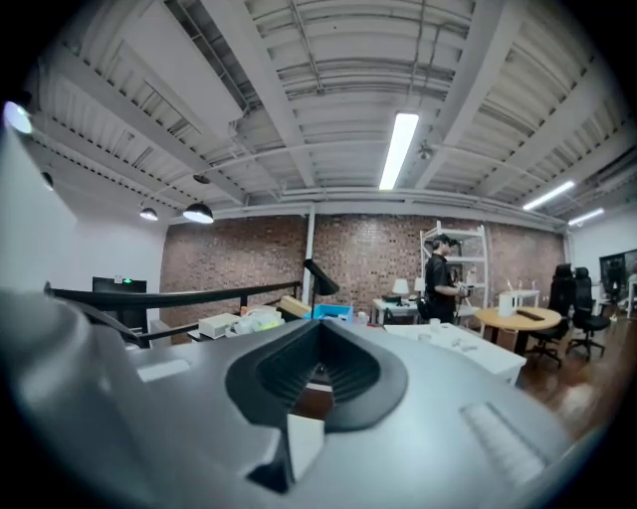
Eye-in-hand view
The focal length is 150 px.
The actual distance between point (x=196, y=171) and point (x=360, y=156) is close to 9.2 ft.
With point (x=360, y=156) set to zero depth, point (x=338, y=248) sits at 2.4 ft.
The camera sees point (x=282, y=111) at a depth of 4.0 ft.
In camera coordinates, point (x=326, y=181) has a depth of 9.4 ft.
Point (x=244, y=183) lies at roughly 10.0 ft from the camera.
